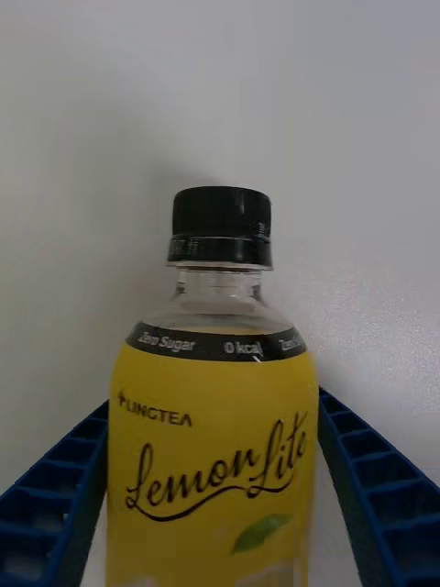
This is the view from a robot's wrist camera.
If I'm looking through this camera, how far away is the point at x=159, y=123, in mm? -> 145 millimetres
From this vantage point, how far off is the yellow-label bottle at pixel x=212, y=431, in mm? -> 92 millimetres
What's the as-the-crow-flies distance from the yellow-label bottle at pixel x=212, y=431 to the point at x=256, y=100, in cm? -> 12.5 centimetres
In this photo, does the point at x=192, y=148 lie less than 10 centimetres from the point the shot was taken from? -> nope
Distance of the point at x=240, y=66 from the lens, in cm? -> 14.2 centimetres
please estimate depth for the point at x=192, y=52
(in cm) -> 14.3 centimetres
